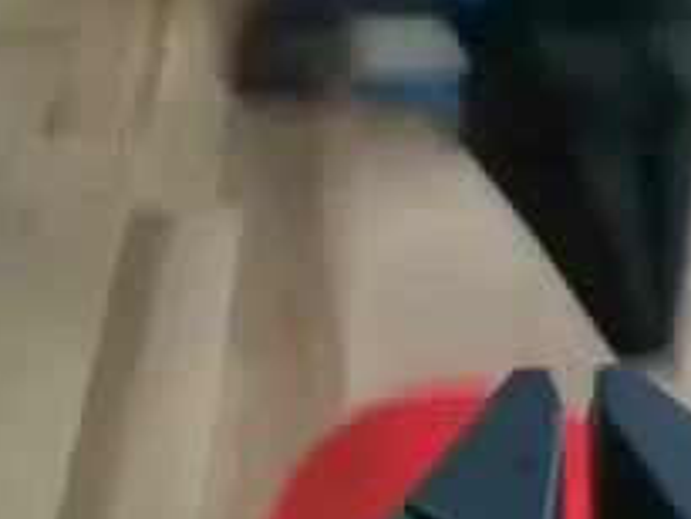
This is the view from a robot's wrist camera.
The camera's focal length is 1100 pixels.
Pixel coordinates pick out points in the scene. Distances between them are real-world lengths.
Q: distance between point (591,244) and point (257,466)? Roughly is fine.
~154 mm
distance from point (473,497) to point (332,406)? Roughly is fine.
~309 mm
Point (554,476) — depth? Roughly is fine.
~80 mm
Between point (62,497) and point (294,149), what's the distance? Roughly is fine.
~178 mm
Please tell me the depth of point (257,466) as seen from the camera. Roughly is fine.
~367 mm
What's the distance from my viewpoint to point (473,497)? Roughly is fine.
~76 mm
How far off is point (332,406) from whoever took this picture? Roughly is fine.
~383 mm
